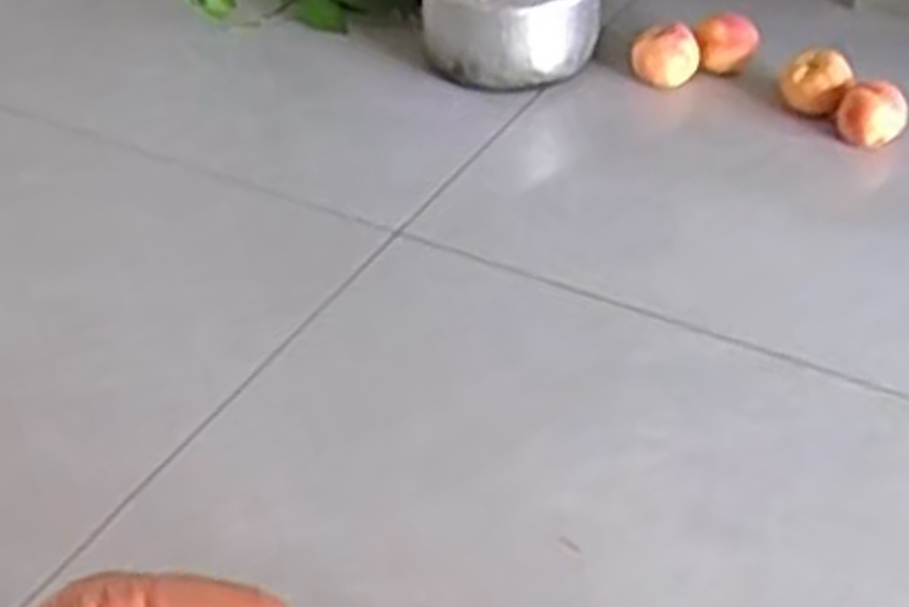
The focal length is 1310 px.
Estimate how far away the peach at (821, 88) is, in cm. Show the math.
Edge pixels: (778, 81), (854, 81)
True size ≈ 8.0 cm
Size in the image = 854 − 778 = 76 px
Depth = focal length × true size / size in the image = 1310 × 8.0 / 76 = 137.9 cm
